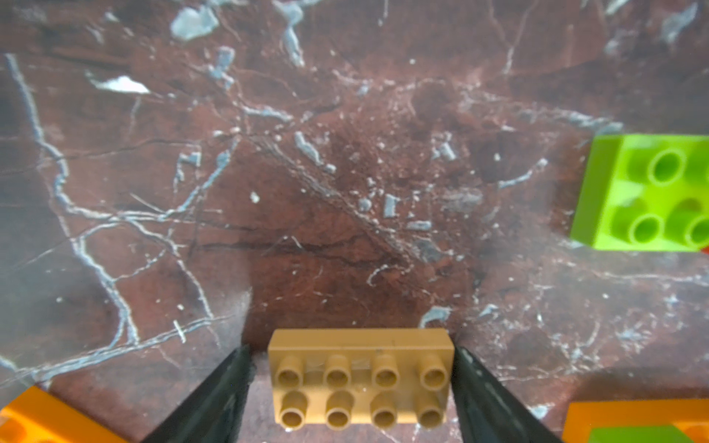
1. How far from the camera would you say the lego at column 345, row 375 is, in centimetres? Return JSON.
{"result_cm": 8.5}
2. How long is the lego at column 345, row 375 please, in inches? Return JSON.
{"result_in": 2.3}
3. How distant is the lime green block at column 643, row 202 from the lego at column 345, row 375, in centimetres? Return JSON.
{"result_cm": 10.2}
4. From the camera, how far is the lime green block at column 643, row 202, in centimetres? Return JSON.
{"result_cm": 7.1}
